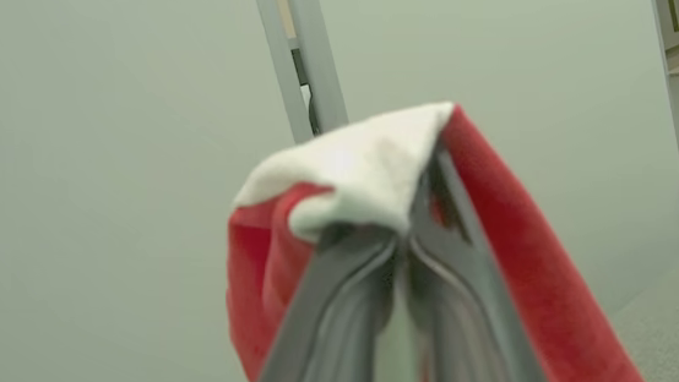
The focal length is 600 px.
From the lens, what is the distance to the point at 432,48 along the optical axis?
866 millimetres

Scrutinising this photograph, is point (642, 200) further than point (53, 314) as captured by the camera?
Yes

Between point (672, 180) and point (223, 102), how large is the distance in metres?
1.102

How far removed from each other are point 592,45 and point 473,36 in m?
0.350

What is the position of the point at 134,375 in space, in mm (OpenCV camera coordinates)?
(-203, 183, 636)

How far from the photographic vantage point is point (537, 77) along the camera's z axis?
40.07 inches

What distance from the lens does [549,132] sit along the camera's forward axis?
3.423 ft

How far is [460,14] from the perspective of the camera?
89.8 centimetres

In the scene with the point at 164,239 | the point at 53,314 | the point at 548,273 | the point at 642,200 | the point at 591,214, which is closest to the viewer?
the point at 548,273

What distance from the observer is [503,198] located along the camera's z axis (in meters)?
0.107

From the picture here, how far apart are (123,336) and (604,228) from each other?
909mm

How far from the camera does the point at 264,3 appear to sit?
27.83 inches

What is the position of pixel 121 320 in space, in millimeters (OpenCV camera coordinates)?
(-213, 127, 627)

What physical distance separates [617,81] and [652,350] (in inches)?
29.66

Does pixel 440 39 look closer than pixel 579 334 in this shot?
No

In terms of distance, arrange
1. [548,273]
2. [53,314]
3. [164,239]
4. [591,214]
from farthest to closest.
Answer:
[591,214] > [164,239] > [53,314] > [548,273]

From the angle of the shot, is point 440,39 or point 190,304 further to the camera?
point 440,39

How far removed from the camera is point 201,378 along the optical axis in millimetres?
680

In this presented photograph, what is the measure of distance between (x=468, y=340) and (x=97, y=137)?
23.49 inches

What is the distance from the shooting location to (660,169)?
4.263 feet

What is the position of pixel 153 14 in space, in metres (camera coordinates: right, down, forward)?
(-0.194, -0.186, 0.630)

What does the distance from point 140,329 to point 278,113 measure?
0.281 metres

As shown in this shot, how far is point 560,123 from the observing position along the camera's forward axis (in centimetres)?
106.1
